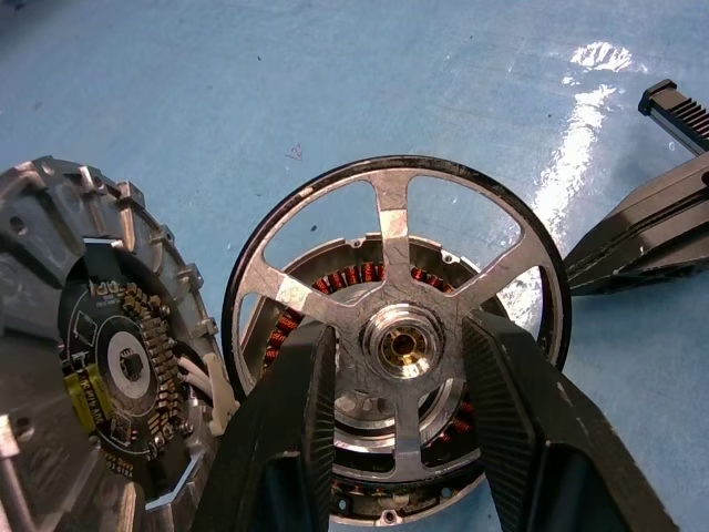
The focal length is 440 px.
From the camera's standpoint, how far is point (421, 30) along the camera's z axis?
282 millimetres

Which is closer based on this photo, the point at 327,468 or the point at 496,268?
the point at 327,468

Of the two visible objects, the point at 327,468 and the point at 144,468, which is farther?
the point at 144,468

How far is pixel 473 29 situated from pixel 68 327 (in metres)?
0.282

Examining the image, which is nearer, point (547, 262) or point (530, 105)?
point (547, 262)

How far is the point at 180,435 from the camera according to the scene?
11.2 centimetres

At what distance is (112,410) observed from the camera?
0.092m

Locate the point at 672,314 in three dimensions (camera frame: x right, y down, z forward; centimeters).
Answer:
(13.5, 1.9, 18.3)

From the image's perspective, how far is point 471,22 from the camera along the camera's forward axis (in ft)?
0.907

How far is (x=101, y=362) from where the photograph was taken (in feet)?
0.305

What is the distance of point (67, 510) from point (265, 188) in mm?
196

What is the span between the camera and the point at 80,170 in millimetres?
97

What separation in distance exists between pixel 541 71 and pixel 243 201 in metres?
0.186

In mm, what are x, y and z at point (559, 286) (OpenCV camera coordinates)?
(48, 4, 103)

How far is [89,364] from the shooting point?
8.9 centimetres

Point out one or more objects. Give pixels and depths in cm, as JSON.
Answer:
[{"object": "spoked rotor", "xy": [396, 222], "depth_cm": 9.7}, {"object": "lid", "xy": [67, 333], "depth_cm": 8.4}]

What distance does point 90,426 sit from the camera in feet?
0.272

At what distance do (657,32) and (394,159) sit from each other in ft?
0.812
